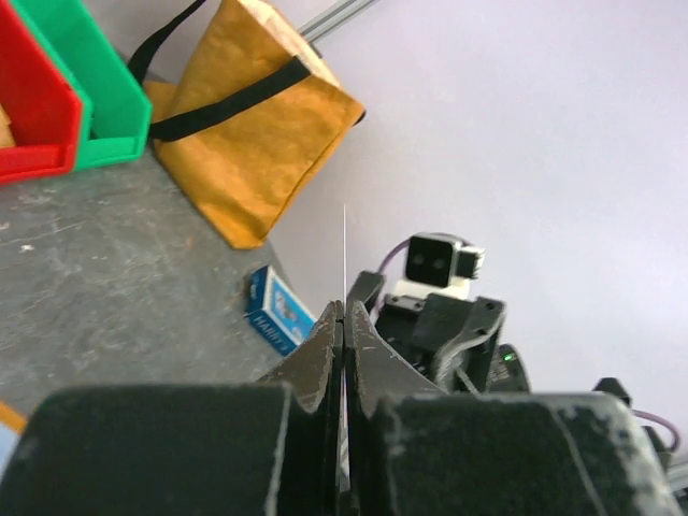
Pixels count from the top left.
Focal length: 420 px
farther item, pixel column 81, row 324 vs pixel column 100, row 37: pixel column 100, row 37
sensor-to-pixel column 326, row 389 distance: 7.7cm
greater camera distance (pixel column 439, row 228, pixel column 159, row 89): pixel column 439, row 228
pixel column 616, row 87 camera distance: 72.1cm
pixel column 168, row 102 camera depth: 58.1cm
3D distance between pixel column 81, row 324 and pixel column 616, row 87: 85.7cm
